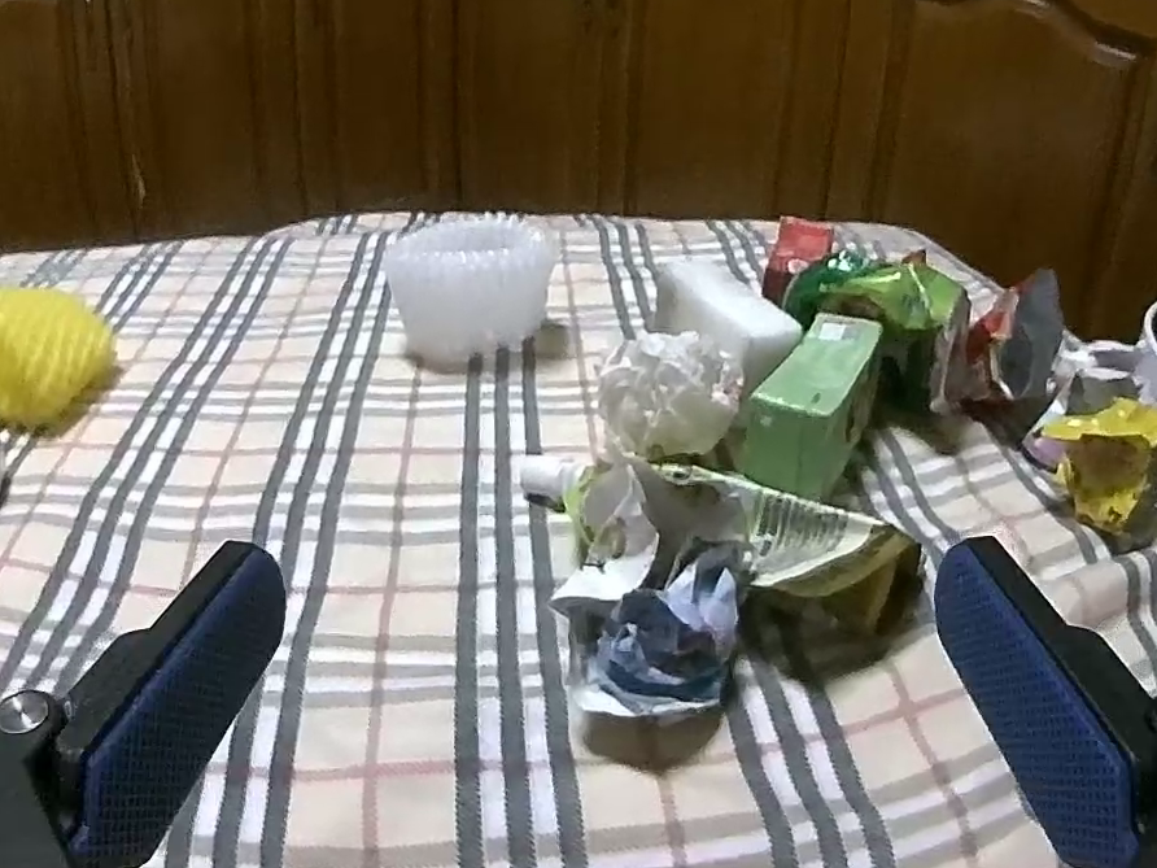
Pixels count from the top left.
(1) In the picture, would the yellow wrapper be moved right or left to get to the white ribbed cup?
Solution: left
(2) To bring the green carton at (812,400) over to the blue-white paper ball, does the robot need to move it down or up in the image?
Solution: down
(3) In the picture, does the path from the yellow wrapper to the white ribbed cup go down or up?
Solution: up
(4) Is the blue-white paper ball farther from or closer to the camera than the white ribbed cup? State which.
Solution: closer
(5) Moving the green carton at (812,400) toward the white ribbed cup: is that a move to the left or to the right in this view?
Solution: left
